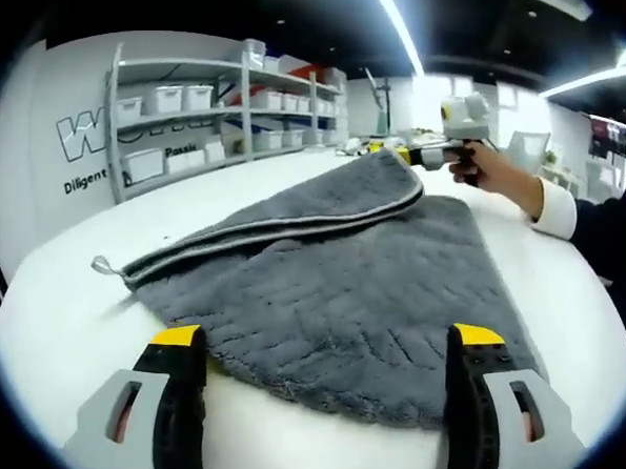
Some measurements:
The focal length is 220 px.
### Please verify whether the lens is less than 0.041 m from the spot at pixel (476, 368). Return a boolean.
False

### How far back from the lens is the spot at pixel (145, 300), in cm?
Approximately 15.1 cm.

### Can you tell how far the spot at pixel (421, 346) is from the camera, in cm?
Maybe 9.8 cm.

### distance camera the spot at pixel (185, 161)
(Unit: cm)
It's about 201.0 cm away.

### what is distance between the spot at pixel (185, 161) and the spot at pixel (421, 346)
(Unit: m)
Straight line: 2.518 m.

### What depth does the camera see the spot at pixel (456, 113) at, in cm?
Around 24.3 cm.

